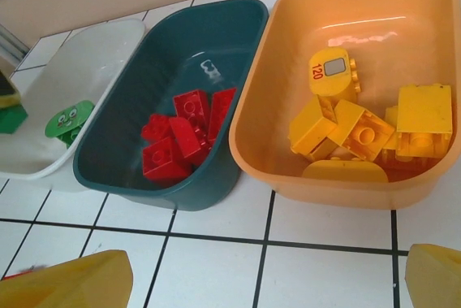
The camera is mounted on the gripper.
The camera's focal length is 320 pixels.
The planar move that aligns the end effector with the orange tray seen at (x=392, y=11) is 0.138 m right and 0.050 m up.
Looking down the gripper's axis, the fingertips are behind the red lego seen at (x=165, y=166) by 0.186 m.
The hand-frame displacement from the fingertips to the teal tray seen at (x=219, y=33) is 0.053 m left, 0.021 m up and 0.355 m forward.
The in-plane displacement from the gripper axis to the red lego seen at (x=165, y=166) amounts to 0.089 m left and 0.074 m down.
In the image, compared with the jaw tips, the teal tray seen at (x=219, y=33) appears higher.
